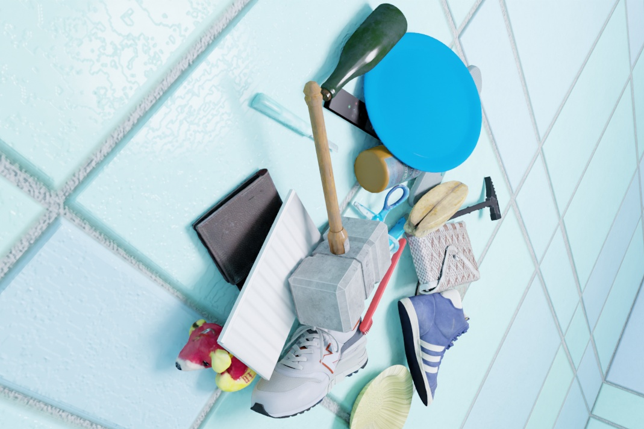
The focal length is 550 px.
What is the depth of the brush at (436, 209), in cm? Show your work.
Opposite edges: (409, 234), (461, 182)
True span parallel to the image plane ≈ 13.0 cm
Span in the image = √((461 - 409)² + (234 - 182)²) = 74 px
Depth = focal length · true span / span in the image = 550 · 13.0 / 74 = 96.6 cm
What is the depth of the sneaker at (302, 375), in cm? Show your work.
Opposite edges: (251, 408), (360, 322)
True span parallel to the image plane ≈ 20.3 cm
Span in the image = √((360 - 251)² + (408 - 322)²) = 139 px
Depth = focal length · true span / span in the image = 550 · 20.3 / 139 = 80.3 cm
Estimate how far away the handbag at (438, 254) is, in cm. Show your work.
Opposite edges: (448, 222), (462, 298)
True span parallel to the image plane ≈ 14.5 cm
Span in the image = √((462 - 448)² + (298 - 222)²) = 77 px
Depth = focal length · true span / span in the image = 550 · 14.5 / 77 = 103.6 cm
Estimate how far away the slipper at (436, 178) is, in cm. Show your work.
Opposite edges: (478, 67), (412, 205)
True span parallel to the image plane ≈ 27.5 cm
Span in the image = √((478 - 412)² + (205 - 67)²) = 153 px
Depth = focal length · true span / span in the image = 550 · 27.5 / 153 = 98.9 cm
